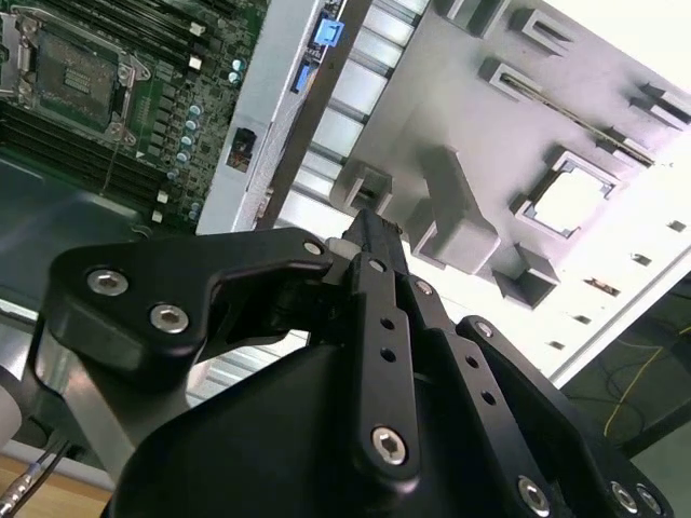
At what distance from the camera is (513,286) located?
0.393m

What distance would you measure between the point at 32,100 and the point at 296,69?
0.276 metres

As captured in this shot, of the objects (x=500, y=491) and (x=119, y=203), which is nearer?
(x=500, y=491)

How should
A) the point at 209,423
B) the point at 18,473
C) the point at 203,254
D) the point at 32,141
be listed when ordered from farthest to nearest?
1. the point at 18,473
2. the point at 32,141
3. the point at 203,254
4. the point at 209,423

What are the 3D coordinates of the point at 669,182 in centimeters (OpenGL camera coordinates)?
(27.4, 6.2, -35.5)

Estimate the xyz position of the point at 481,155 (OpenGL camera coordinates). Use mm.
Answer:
(112, 82, -347)

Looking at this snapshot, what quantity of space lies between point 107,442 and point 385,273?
0.247ft

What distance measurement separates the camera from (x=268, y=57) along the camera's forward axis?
0.169 meters

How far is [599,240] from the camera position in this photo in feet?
1.263

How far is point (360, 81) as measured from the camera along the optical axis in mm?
330

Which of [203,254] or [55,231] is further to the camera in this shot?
[55,231]

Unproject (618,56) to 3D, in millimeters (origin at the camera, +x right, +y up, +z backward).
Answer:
(197, 144, -304)

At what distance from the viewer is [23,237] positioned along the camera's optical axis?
0.301m

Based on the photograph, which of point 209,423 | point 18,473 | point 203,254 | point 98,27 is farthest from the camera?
point 18,473

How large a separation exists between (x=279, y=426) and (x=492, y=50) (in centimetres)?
32.1

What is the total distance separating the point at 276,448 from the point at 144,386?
24 millimetres

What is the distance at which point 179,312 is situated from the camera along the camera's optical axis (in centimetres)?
7.3

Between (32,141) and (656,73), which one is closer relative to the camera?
(656,73)

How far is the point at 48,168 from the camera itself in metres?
0.364

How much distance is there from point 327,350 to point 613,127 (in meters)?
0.340

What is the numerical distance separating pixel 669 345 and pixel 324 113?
1.644 meters

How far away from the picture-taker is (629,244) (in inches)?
15.16

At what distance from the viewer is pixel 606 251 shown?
0.391m
